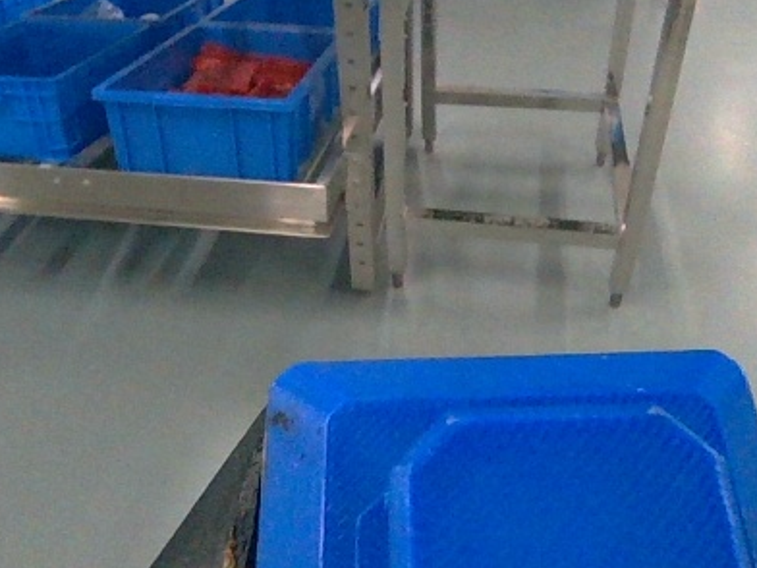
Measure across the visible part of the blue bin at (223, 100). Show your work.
Actual span: about 40.5 cm
Edges: (95, 93), (326, 107)
Apparent span = sqrt((326 - 95)^2 + (107 - 93)^2) = 231 px
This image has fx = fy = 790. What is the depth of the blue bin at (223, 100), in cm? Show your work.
Distance from the camera = focal length * actual span / apparent span = 790 * 40.5 / 231 = 138.5 cm
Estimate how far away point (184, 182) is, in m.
1.38
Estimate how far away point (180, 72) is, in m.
1.62
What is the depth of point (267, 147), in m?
1.33
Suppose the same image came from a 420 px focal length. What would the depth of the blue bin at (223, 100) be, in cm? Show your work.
Distance from the camera = focal length * actual span / apparent span = 420 * 40.5 / 231 = 73.6 cm
